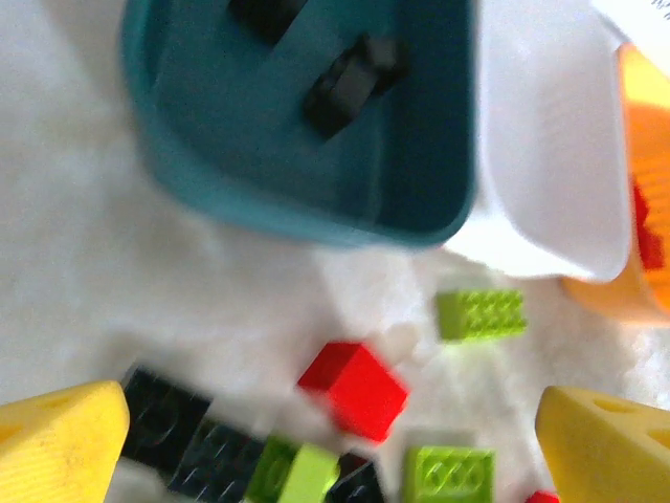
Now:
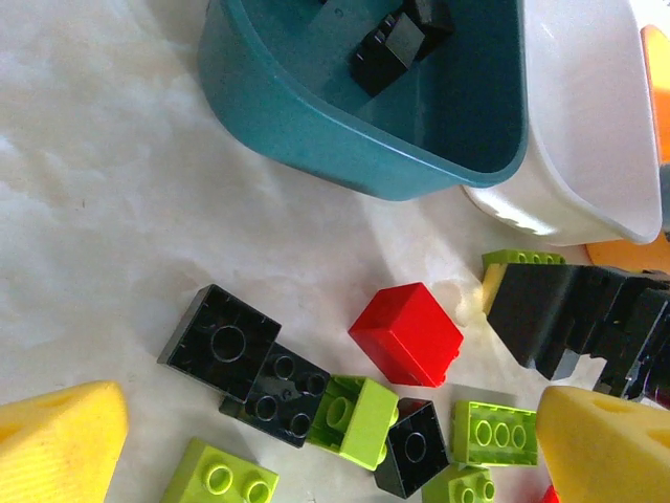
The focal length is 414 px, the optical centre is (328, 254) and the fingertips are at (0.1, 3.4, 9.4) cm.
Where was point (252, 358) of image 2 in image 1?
[182, 435]
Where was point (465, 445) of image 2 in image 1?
[413, 493]
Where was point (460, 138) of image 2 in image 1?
[413, 183]
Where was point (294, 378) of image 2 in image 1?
[227, 450]
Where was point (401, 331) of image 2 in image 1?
[341, 392]
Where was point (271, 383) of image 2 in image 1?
[203, 455]
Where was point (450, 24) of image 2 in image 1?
[407, 62]
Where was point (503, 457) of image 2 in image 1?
[456, 499]
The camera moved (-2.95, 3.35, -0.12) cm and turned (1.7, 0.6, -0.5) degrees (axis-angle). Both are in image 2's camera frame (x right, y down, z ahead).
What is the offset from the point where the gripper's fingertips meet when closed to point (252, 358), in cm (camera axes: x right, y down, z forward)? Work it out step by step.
In image 1: (182, 435)
Lens distortion: small
Without the rotation = (182, 435) rotated by (-1.7, -0.6, 0.5) degrees = (173, 449)
Shift in y = 449 - 358 = 91 px
Pixels from centre = 449 - 254 = 195 px
Depth = (focal length * move down - pixels from centre * move ahead) / shift = (414 * 3.35 - 195 * (-0.12)) / 91 = (1386.9 - (-23.4)) / 91 = 1410.3 / 91 = 15.5 cm
Right of the camera = (x - centre x) * depth / focal length = (252 - 328) * 15.5 / 414 = -2.8 cm
Down from the camera = (y - centre y) * depth / focal length = (358 - 254) * 15.5 / 414 = 3.9 cm
From the fingertips = (right, down, depth) - fingertips = (-2.8, 3.9, 15.5) - (0.1, 3.4, 9.4) = (-2.9, 0.5, 6.1) cm
Between the fingers? no
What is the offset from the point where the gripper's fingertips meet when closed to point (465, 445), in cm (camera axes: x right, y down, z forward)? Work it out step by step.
In image 1: (413, 493)
Lens distortion: small
Without the rotation = (413, 493) rotated by (-1.7, -0.6, 0.5) degrees = (408, 510)
Shift in y = 510 - 445 = 65 px
Pixels from centre = 510 - 254 = 256 px
Depth = (focal length * move down - pixels from centre * move ahead) / shift = (414 * 3.35 - 256 * (-0.12)) / 65 = (1386.9 - (-30.72)) / 65 = 1417.62 / 65 = 21.8 cm
Right of the camera ~ 7.3 cm
Down from the camera ~ 10.2 cm
From the fingertips = (right, down, depth) - fingertips = (7.3, 10.2, 21.8) - (0.1, 3.4, 9.4) = (7.2, 6.8, 12.4) cm
Between the fingers? no
